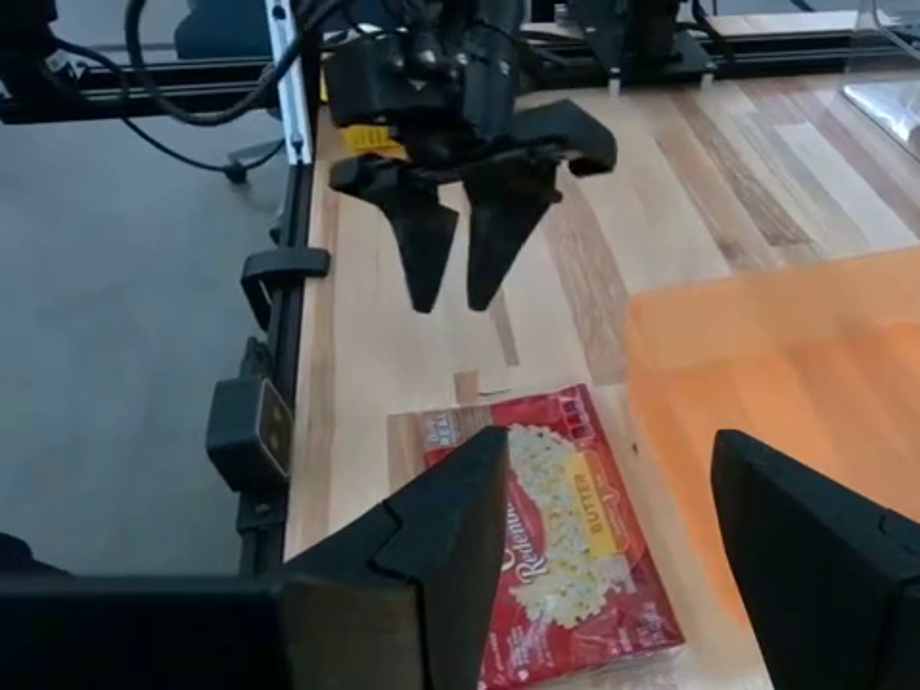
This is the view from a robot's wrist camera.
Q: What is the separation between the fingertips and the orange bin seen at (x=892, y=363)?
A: 38.7 centimetres
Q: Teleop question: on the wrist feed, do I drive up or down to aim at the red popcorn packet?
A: down
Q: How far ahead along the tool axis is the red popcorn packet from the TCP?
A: 13.2 centimetres
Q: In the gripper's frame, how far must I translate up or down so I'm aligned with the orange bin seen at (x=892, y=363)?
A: down by 10.3 centimetres
